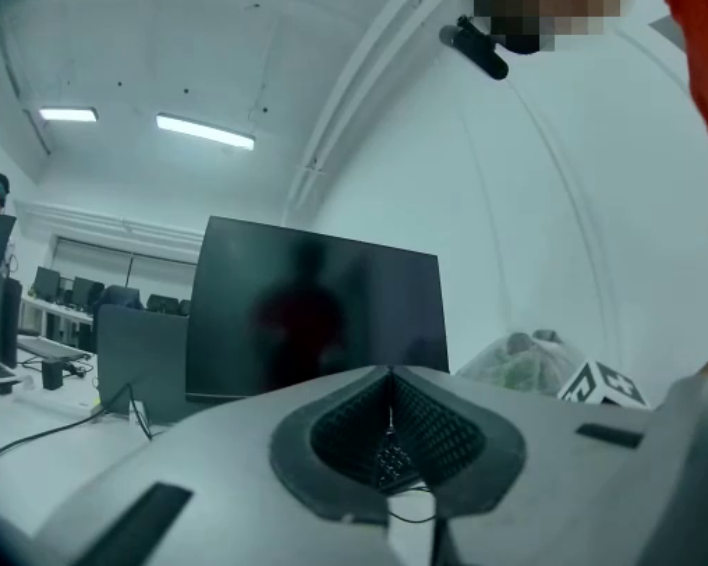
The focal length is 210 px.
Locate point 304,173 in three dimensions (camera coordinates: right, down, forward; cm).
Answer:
(-71.3, -148.1, 264.7)

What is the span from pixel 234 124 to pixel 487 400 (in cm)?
360.2

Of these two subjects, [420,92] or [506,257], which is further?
[420,92]

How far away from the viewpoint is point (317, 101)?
6.680ft

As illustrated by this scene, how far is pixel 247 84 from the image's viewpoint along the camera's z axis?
5.807ft

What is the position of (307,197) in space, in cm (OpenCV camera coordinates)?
(-77.3, -135.5, 318.9)

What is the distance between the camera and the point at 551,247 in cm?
46.3

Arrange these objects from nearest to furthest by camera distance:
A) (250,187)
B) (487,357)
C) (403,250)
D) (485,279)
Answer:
(487,357) < (403,250) < (485,279) < (250,187)

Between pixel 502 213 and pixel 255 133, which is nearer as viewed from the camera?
pixel 502 213

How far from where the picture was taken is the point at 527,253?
534 mm

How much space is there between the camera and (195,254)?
341.8 centimetres

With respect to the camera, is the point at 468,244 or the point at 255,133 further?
the point at 255,133

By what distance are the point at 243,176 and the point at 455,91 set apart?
343.9cm

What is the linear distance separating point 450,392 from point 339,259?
0.445 metres

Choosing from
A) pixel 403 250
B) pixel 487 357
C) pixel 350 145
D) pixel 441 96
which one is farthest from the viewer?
pixel 350 145

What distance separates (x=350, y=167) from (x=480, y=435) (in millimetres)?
2544

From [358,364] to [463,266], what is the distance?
0.587 metres

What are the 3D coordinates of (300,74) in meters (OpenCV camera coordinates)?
(-0.698, -2.298, 1.699)

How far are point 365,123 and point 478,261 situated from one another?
2.178 metres

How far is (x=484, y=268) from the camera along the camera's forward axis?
687mm

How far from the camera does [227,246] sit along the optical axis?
41.0 centimetres

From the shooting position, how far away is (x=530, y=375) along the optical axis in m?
0.348

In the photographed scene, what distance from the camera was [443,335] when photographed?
1.888 ft
